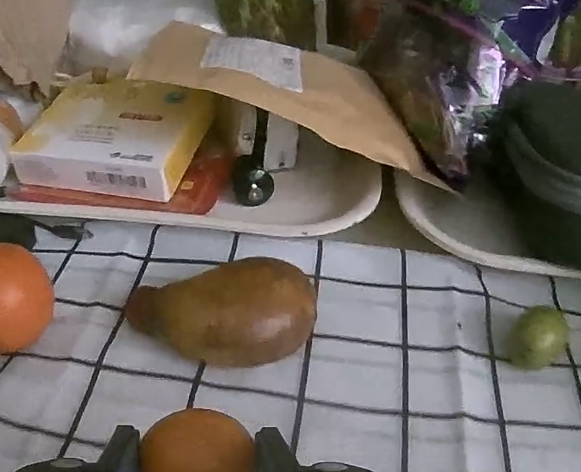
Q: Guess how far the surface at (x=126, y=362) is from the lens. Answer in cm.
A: It's 26.0 centimetres away.
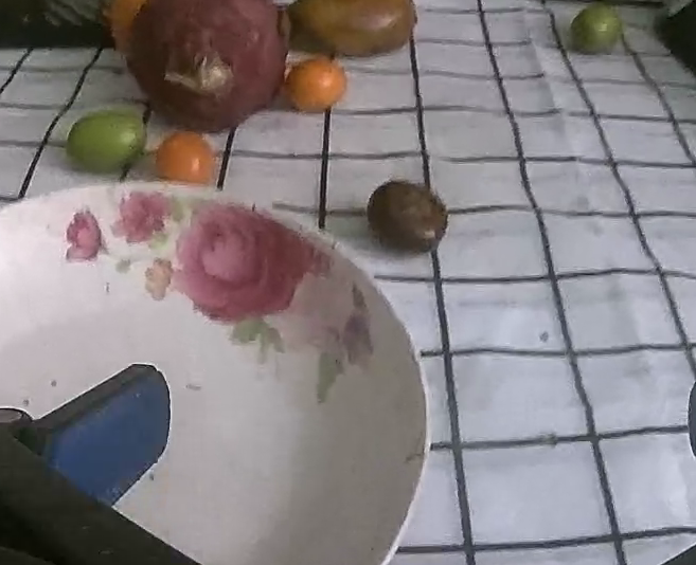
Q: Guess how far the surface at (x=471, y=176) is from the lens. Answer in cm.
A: It's 36.0 centimetres away.
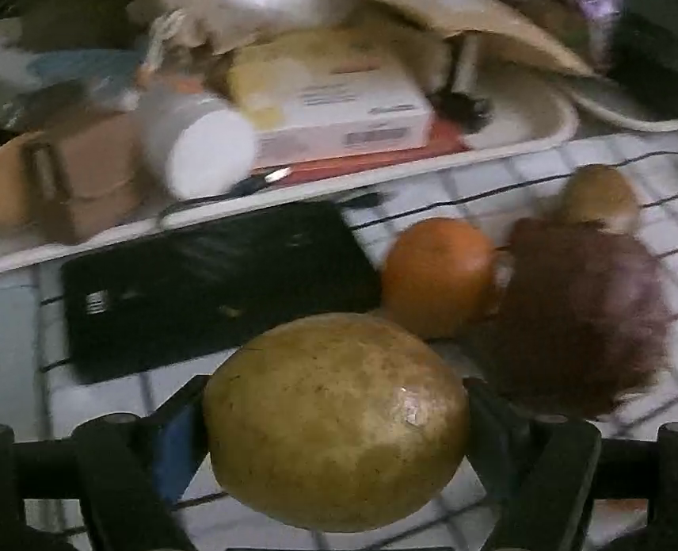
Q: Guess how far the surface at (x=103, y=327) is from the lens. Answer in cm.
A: It's 24.4 centimetres away.
